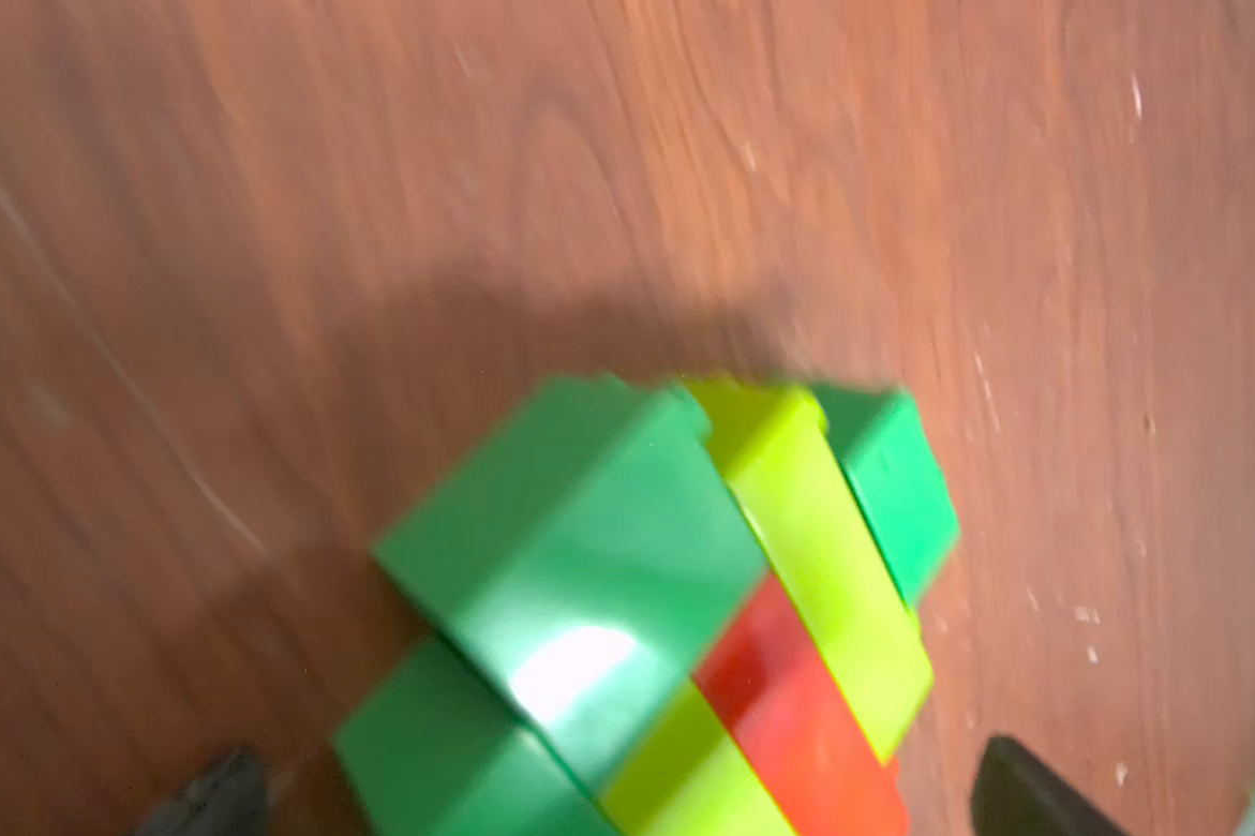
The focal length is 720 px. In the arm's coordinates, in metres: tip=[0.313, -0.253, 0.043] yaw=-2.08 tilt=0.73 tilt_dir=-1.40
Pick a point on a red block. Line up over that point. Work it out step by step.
Red block: pixel (765, 680)
Spot straight below the gripper: (627, 762)
Offset right in the picture ≈ 0.020 m
Offset up in the picture ≈ 0.007 m
Picture right, in the arm's axes = (cos(yaw), sin(yaw)) = (cos(-2.08), sin(-2.08)) = (-0.487, -0.873)
Picture up, in the arm's axes = (-sin(yaw), cos(yaw)) = (0.873, -0.487)
Move = offset right × picture right + offset up × picture up = 0.020 × (-0.487, -0.873) + 0.007 × (0.873, -0.487) = (-0.004, -0.021) m
Target = tip + move = (0.313, -0.253) + (-0.004, -0.021) = (0.309, -0.274) m
Length of the move = √((-0.004)² + (-0.021)²) = 0.021 m
Lined up before moving (within 0.02 m)? 0.021 ≥ 0.02, so no
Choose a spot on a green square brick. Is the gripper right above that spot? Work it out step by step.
Green square brick: pixel (580, 555)
Spot straight below the gripper: (627, 762)
Offset right in the picture ≈ -0.009 m
Offset up in the picture ≈ 0.028 m
Picture right, in the arm's axes = (cos(yaw), sin(yaw)) = (cos(-2.08), sin(-2.08)) = (-0.487, -0.873)
Picture up, in the arm's axes = (-sin(yaw), cos(yaw)) = (0.873, -0.487)
Move = offset right × picture right + offset up × picture up = -0.009 × (-0.487, -0.873) + 0.028 × (0.873, -0.487) = (0.029, -0.006) m
Target = tip + move = (0.313, -0.253) + (0.029, -0.006) = (0.342, -0.259) m
Length of the move = √(0.029² + (-0.006)²) = 0.030 m
Lined up (within 0.02 m)? 0.030 ≥ 0.02, so no
